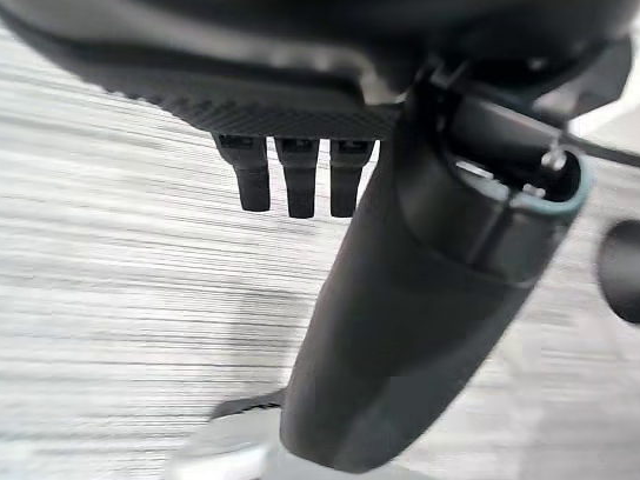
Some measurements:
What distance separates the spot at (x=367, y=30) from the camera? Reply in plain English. From where the picture was taken, the spot at (x=367, y=30) is about 4.6 centimeters away.
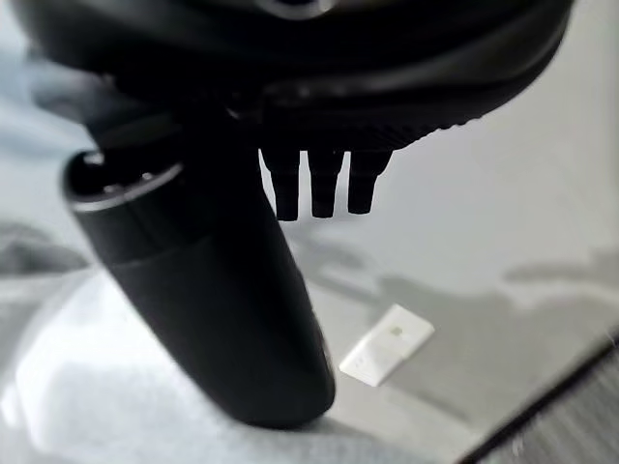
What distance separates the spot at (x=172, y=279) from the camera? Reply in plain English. From where the picture was taken, the spot at (x=172, y=279) is about 6.0 centimeters away.
